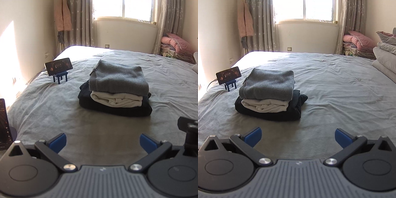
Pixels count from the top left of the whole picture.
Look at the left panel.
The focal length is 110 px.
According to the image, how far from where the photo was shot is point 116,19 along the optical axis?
6.060 ft

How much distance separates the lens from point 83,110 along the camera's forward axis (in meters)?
0.414

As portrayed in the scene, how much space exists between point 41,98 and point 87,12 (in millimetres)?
2013

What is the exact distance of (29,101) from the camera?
0.442 metres

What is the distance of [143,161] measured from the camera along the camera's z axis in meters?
0.062

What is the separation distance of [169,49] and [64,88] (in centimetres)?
202.5

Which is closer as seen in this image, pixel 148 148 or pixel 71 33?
pixel 148 148

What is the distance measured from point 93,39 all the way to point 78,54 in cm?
120.6

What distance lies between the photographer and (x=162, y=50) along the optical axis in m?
1.871

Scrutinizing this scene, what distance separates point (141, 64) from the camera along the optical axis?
2.832 ft

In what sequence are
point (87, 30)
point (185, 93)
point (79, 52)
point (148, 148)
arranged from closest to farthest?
point (148, 148), point (185, 93), point (79, 52), point (87, 30)

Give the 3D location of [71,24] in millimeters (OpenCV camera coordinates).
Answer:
(-506, -1358, 1688)

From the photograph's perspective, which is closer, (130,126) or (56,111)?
(130,126)

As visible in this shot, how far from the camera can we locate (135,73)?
40.8 cm

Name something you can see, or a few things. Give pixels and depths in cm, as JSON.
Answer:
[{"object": "grey sweater", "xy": [117, 78], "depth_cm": 35.8}, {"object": "grey bed", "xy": [119, 137], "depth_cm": 32.1}, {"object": "small blue stand", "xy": [60, 74], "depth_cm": 57.7}, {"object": "black garment", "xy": [114, 109], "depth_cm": 38.4}, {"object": "cream garment", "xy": [116, 100], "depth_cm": 36.8}]

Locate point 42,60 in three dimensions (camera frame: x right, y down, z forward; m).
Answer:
(-0.961, -0.680, 1.706)

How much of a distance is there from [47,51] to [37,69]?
0.475 metres

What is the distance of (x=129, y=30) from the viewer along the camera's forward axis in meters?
1.956
